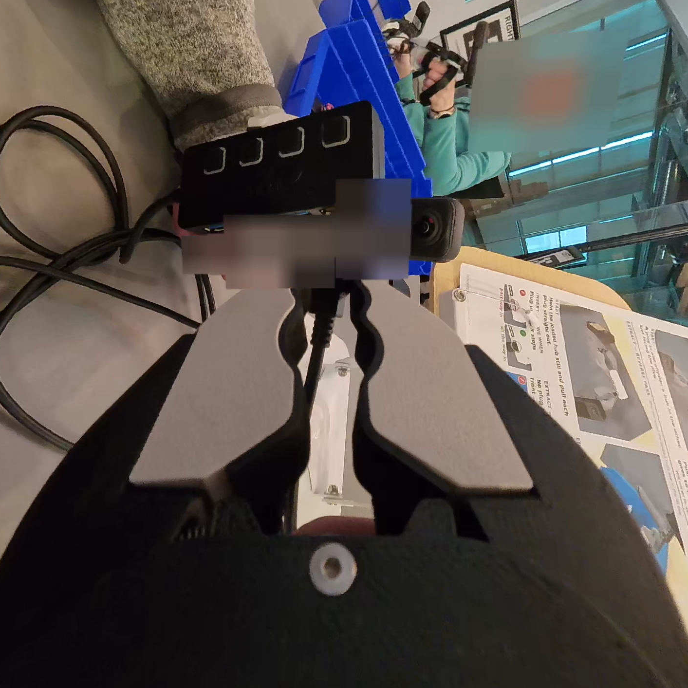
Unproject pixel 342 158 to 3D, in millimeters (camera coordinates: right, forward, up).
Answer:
(-1, 139, 70)

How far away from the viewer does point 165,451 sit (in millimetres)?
70

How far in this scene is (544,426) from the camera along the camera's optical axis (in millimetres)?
78

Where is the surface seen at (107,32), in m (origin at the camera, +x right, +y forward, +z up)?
(-0.170, 0.248, 0.223)

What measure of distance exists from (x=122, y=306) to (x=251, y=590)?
0.247 metres

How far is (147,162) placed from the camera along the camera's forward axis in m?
0.273

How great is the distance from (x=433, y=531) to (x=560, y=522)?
20 millimetres

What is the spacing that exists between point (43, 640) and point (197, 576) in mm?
17

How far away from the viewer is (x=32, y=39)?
0.677 feet

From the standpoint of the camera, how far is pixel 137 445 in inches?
2.79

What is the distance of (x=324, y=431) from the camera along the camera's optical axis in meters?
0.440

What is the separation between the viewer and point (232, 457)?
0.229ft

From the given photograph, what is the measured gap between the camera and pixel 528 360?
361mm

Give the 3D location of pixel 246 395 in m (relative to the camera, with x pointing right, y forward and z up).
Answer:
(-0.020, 0.081, -0.010)

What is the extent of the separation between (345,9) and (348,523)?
0.997 meters

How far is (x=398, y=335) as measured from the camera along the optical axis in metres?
0.097

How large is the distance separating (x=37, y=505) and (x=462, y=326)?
306 mm
